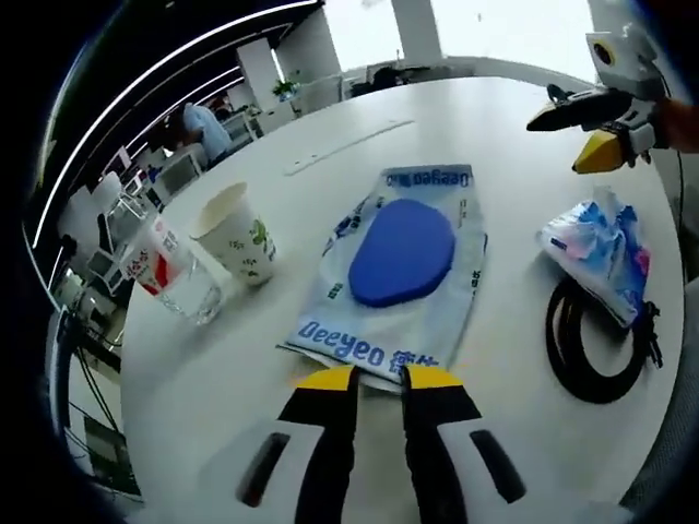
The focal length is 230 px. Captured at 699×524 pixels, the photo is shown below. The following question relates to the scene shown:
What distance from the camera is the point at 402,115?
0.465 metres

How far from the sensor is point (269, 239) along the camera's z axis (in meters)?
0.196

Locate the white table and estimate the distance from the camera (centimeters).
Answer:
(220, 393), 13.9 centimeters

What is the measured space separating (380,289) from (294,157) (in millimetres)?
388

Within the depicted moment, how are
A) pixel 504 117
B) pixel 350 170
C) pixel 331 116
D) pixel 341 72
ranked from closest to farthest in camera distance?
pixel 350 170 → pixel 504 117 → pixel 331 116 → pixel 341 72

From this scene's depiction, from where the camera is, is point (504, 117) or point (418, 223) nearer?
point (418, 223)

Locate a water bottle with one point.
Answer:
(162, 266)

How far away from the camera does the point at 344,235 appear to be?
8.17 inches

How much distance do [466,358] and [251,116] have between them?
315.7cm

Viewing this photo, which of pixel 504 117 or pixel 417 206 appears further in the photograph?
pixel 504 117

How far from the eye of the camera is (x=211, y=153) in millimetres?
1671

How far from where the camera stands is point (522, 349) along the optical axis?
0.386 ft

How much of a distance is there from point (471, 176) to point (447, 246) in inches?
3.65

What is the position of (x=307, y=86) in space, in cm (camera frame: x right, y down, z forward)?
(-46.3, -131.1, 123.3)

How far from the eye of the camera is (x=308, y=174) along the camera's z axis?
1.111 feet

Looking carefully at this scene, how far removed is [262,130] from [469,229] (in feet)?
9.831

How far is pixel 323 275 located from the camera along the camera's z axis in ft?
0.605

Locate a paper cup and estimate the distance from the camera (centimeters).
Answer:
(233,233), 15.3 centimeters

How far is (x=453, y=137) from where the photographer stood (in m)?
0.329

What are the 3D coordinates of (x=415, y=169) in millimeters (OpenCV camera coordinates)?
(45, -102, 219)
